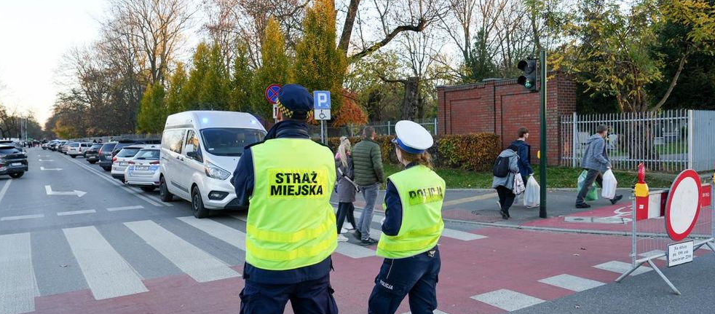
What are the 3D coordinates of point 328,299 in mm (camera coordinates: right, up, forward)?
(-158, -763, 2825)

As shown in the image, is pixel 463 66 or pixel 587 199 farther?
pixel 463 66

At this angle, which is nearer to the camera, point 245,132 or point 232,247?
point 232,247

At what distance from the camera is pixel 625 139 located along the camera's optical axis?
14700 millimetres

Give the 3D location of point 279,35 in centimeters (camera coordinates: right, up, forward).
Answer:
(-339, 532, 2301)

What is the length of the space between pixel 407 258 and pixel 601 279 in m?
3.39

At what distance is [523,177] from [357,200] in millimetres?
4179

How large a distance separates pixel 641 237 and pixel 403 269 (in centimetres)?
581

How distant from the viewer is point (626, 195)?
1210 cm

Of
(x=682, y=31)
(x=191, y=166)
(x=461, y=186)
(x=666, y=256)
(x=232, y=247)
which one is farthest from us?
(x=682, y=31)

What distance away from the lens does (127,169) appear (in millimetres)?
15970

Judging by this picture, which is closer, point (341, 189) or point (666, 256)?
point (666, 256)

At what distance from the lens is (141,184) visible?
1557 cm

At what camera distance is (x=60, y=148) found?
64.8 m

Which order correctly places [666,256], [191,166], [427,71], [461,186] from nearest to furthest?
[666,256]
[191,166]
[461,186]
[427,71]

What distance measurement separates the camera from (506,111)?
17.7 metres

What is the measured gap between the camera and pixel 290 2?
87.7 feet

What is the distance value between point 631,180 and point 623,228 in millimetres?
5706

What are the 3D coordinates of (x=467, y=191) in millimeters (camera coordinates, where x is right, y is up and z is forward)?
(2915, -905, 13869)

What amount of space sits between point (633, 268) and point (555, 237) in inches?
115

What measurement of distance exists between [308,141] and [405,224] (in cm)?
89

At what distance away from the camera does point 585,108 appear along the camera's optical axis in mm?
33008

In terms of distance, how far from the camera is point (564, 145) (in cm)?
1618
